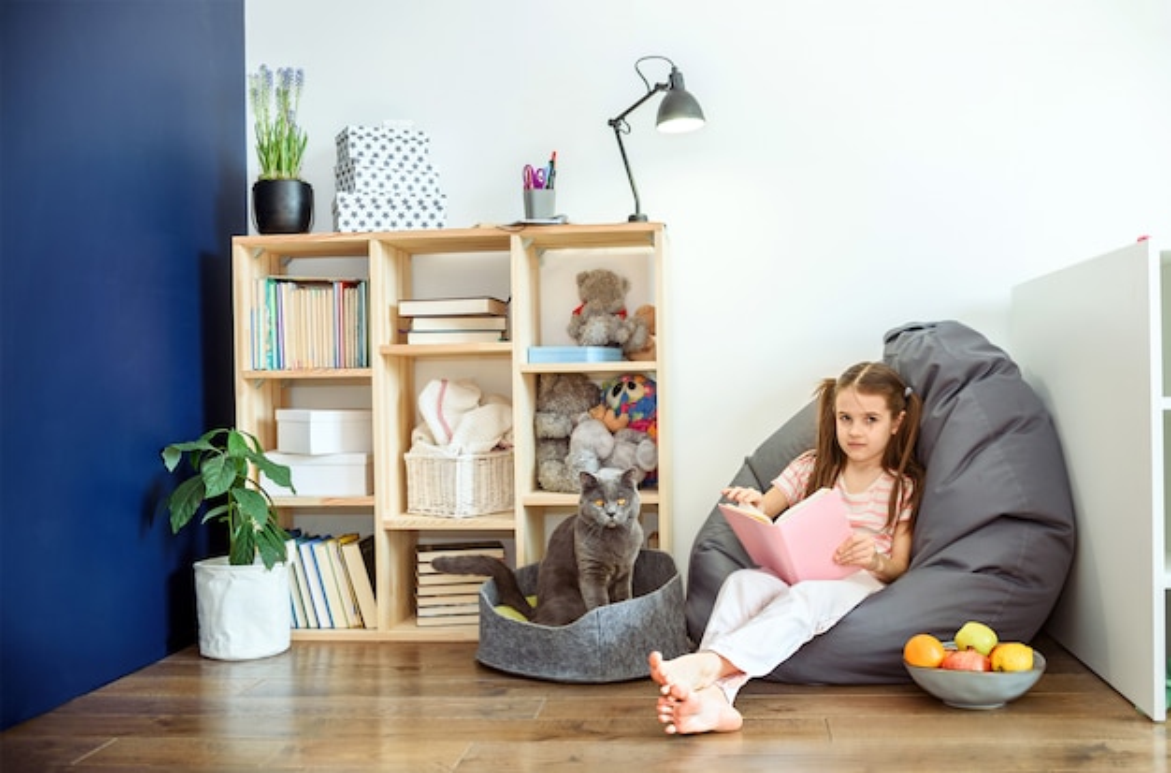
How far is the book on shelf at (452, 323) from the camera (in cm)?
300.0
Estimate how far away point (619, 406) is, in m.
2.98
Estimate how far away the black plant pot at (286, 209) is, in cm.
300.0
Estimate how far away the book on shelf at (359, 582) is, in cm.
294.3
